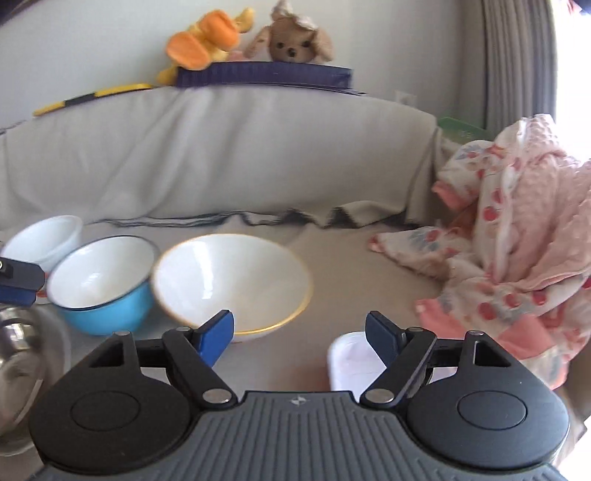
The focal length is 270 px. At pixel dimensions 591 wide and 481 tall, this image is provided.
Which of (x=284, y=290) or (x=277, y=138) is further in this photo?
(x=277, y=138)

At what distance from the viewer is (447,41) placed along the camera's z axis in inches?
25.52

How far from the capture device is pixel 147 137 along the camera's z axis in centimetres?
44.9

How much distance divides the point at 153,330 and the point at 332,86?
1.716 feet

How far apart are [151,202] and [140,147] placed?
11.4cm

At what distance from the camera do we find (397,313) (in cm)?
32.2

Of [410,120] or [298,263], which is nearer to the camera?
[298,263]

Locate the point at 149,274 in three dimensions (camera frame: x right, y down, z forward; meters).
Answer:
(-0.141, 0.024, 0.233)

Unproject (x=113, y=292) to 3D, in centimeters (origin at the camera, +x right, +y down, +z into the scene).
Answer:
(-22.0, 5.1, 27.2)

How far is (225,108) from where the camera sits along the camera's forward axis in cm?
46.7

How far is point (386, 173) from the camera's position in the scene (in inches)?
21.95

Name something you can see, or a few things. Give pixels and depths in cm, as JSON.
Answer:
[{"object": "blue bowl", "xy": [103, 281], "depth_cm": 27.1}, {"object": "small white container", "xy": [351, 366], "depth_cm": 24.9}, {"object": "yellow-rimmed bowl", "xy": [233, 281], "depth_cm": 29.7}]

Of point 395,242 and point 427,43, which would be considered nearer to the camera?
point 395,242

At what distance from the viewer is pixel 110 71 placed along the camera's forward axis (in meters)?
0.53

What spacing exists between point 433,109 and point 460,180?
0.57m

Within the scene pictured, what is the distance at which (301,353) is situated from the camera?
0.26 metres

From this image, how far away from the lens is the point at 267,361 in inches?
9.81

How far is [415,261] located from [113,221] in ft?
1.86
